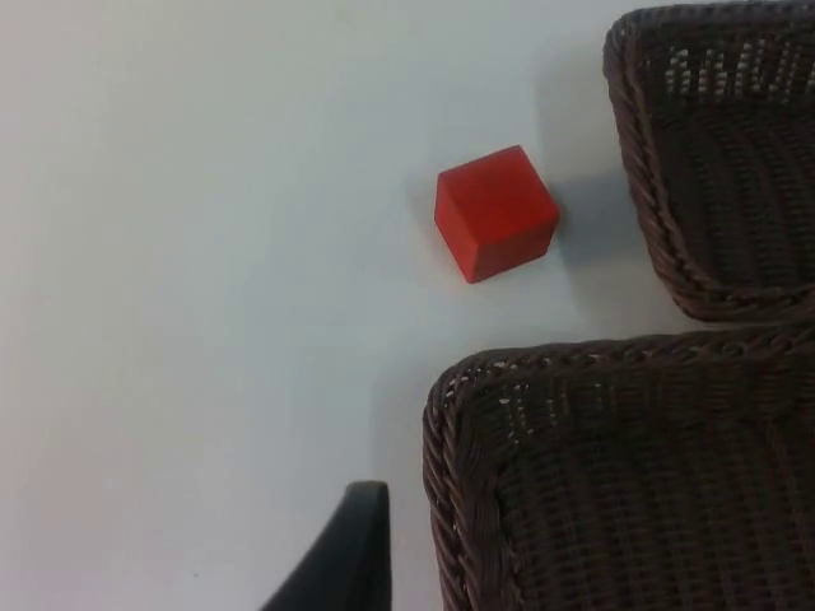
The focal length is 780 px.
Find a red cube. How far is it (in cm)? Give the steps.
Pixel: (494, 210)
Endpoints: (441, 234), (549, 191)
Size in pixels = √((549 - 441)² + (234 - 191)²) = 116 px
Real size ≈ 6.6 cm
Distance = focal length × real size / size in pixels = 780 × 6.6 / 116 = 44.4 cm
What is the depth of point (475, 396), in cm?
35.7
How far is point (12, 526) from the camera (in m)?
0.382
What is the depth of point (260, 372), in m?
0.417
